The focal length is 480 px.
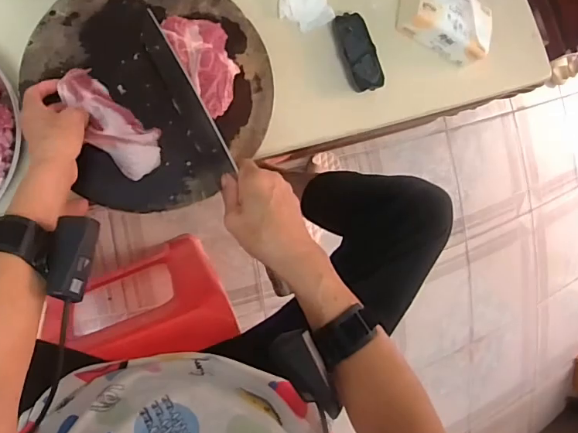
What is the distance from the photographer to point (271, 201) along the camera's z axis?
0.448 m

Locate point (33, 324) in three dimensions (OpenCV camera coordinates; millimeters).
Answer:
(-195, 93, 333)

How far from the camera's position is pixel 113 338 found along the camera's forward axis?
58.2 centimetres

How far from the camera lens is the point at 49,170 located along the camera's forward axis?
0.393m

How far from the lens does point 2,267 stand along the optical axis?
323 millimetres

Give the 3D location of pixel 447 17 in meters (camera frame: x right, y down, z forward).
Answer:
(0.264, -0.281, 0.662)

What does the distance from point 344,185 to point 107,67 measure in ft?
1.173

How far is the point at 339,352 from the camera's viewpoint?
418 millimetres

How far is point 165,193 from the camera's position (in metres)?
0.543

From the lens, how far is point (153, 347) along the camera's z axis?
22.23 inches

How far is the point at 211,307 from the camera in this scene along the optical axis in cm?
62.2

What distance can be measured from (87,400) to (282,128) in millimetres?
432

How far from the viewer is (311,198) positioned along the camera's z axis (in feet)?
2.379

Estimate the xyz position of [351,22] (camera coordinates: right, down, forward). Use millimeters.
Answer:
(106, -274, 659)
